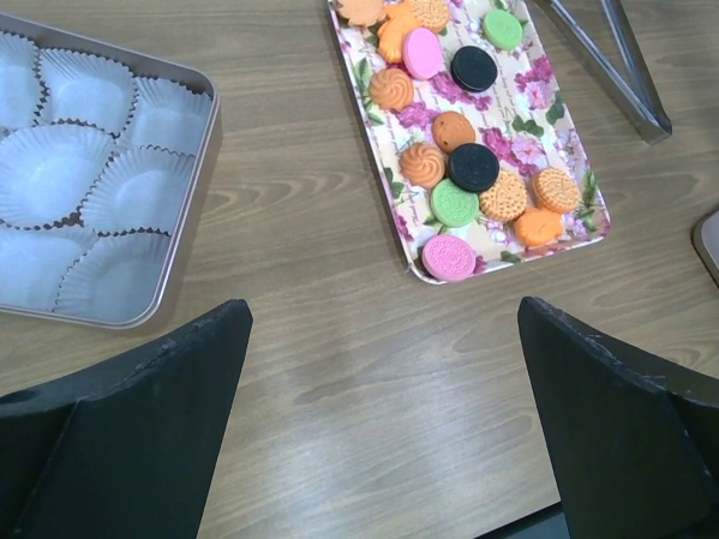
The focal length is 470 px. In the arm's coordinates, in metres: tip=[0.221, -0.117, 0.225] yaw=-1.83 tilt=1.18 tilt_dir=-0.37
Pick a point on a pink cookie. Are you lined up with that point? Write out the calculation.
Pink cookie: at (449, 257)
Going straight down, the gripper lands at: (308, 357)
Gap right in the image ≈ 0.111 m
Gap up in the image ≈ 0.082 m
Image right, in the arm's axes = (cos(yaw), sin(yaw)) = (cos(-1.83), sin(-1.83)) = (-0.256, -0.967)
Image up, in the arm's axes = (-sin(yaw), cos(yaw)) = (0.967, -0.256)
Move = gap right · image right + gap up · image up = 0.111 · (-0.256, -0.967) + 0.082 · (0.967, -0.256) = (0.051, -0.128) m
Goal = tip + move = (0.221, -0.117) + (0.051, -0.128) = (0.272, -0.245) m
Distance to move = √(0.051² + (-0.128)²) = 0.138 m
Lined up (within 0.02 m)? 0.138 ≥ 0.02, so no
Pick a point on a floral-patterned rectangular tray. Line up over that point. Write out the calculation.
Floral-patterned rectangular tray: at (521, 118)
Going straight down, the gripper lands at: (308, 357)
Gap right in the image ≈ 0.198 m
Gap up in the image ≈ 0.235 m
Image right, in the arm's axes = (cos(yaw), sin(yaw)) = (cos(-1.83), sin(-1.83)) = (-0.256, -0.967)
Image up, in the arm's axes = (-sin(yaw), cos(yaw)) = (0.967, -0.256)
Move = gap right · image right + gap up · image up = 0.198 · (-0.256, -0.967) + 0.235 · (0.967, -0.256) = (0.177, -0.252) m
Goal = tip + move = (0.221, -0.117) + (0.177, -0.252) = (0.398, -0.369) m
Distance to move = √(0.177² + (-0.252)²) = 0.308 m
Already lined up (within 0.02 m)? 0.308 ≥ 0.02, so no
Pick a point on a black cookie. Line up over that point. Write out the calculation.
Black cookie: at (473, 163)
Going straight down, the gripper lands at: (308, 357)
Gap right in the image ≈ 0.133 m
Gap up in the image ≈ 0.166 m
Image right, in the arm's axes = (cos(yaw), sin(yaw)) = (cos(-1.83), sin(-1.83)) = (-0.256, -0.967)
Image up, in the arm's axes = (-sin(yaw), cos(yaw)) = (0.967, -0.256)
Move = gap right · image right + gap up · image up = 0.133 · (-0.256, -0.967) + 0.166 · (0.967, -0.256) = (0.126, -0.171) m
Goal = tip + move = (0.221, -0.117) + (0.126, -0.171) = (0.347, -0.288) m
Distance to move = √(0.126² + (-0.171)²) = 0.212 m
Already lined up (within 0.02 m)? 0.212 ≥ 0.02, so no
